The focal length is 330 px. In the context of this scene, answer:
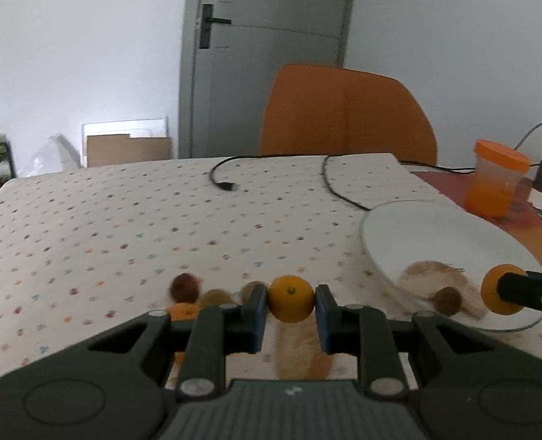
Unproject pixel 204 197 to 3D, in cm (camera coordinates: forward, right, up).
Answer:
(39.6, -8.2, 2.8)

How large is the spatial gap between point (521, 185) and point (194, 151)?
149.5 centimetres

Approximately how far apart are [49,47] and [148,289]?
163.0cm

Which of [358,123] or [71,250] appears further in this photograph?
[358,123]

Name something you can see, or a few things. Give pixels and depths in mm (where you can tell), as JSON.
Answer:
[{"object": "black cable", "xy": [225, 186]}, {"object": "small brown round fruit", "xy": [447, 299], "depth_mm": 231}, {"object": "round orange citrus fruit", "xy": [291, 298], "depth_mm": 139}, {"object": "white round plate", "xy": [427, 230], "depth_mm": 336}]

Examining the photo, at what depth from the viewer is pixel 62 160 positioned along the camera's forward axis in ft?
4.214

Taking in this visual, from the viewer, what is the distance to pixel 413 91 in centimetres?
116.3

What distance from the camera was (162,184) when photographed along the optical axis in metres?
0.421

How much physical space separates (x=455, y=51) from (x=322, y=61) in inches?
33.27

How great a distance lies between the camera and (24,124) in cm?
129.4

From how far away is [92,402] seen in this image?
0.166 ft

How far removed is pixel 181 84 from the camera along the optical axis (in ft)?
4.848

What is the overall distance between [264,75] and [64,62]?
41.71 inches

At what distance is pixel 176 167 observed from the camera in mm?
471

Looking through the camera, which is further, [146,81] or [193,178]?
[146,81]

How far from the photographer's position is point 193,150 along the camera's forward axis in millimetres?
1669

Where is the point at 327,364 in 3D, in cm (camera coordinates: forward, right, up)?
(19.3, 3.5, -9.3)
